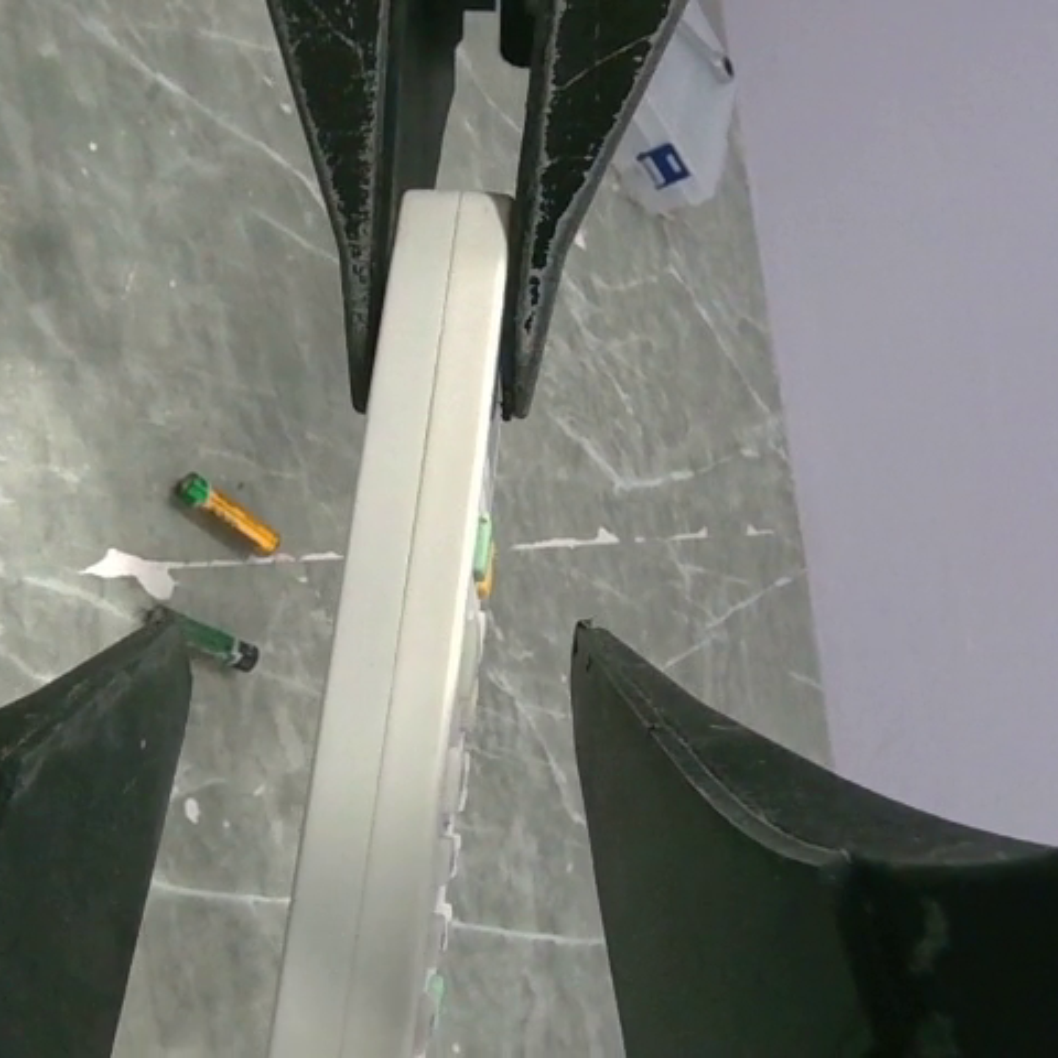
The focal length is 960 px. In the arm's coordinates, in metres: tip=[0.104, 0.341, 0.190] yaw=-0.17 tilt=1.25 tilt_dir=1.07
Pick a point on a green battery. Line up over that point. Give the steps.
Green battery: at (210, 640)
Where the gripper would land: (375, 644)
Gap right in the image ≈ 0.083 m (measured in the arm's xy plane; from this camera angle, the point appears left of the landing spot)
Gap up in the image ≈ 0.023 m
Image right, in the arm's axes = (cos(yaw), sin(yaw)) = (cos(-0.17), sin(-0.17)) = (0.986, -0.169)
Image up, in the arm's axes = (-sin(yaw), cos(yaw)) = (0.169, 0.986)
Move = gap right * image right + gap up * image up = 0.083 * (0.986, -0.169) + 0.023 * (0.169, 0.986) = (0.086, 0.009) m
New position = tip + move = (0.104, 0.341) + (0.086, 0.009) = (0.190, 0.350) m
Distance to move = sqrt(0.086^2 + 0.009^2) = 0.086 m
Lined up already (within 0.02 m)? 0.086 >= 0.02, so no
